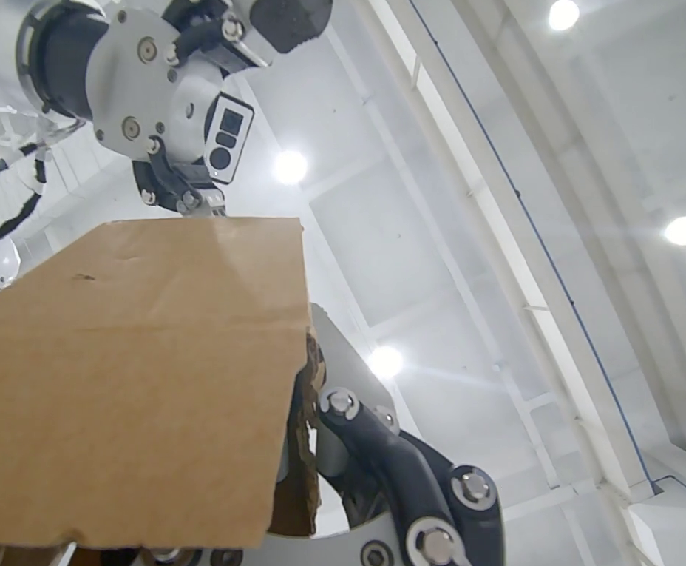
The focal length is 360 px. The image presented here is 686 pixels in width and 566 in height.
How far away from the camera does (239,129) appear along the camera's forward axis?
28.1cm

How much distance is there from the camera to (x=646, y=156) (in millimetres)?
3973

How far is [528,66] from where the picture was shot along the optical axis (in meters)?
4.46

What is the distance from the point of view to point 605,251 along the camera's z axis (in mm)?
4339

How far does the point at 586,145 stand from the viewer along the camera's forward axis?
4.33 m

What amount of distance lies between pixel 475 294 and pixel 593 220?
4.986 ft

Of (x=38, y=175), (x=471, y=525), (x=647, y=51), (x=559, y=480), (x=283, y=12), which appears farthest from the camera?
(x=559, y=480)

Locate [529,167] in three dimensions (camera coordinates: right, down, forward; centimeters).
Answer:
(220.4, -136.2, 450.5)

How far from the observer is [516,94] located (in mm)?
4521

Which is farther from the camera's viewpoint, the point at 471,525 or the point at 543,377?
the point at 543,377

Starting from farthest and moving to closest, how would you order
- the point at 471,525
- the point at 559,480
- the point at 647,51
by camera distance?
the point at 559,480 → the point at 647,51 → the point at 471,525

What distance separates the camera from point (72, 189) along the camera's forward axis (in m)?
5.66

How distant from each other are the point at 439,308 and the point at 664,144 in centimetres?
285.5

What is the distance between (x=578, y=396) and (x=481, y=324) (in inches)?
51.94

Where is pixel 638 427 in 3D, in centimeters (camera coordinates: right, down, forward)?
(344.9, 166.9, 419.7)

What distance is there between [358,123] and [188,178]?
565.1 centimetres

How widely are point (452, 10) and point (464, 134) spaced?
64.54 inches

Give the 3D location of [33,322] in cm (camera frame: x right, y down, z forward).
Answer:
(-5.9, 0.7, 5.9)

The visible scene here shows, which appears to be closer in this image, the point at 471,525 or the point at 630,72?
the point at 471,525

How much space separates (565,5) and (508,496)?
5.78 meters

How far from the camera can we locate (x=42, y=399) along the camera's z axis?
0.174 ft

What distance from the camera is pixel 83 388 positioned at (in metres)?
0.06

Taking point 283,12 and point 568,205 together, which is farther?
point 568,205
